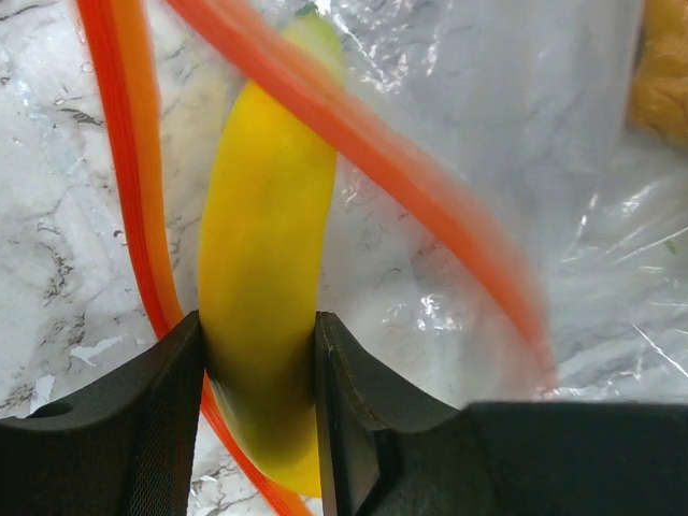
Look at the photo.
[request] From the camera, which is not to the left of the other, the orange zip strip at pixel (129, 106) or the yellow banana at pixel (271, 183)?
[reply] the yellow banana
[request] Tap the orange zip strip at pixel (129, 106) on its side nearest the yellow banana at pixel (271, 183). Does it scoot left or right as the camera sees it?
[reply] left
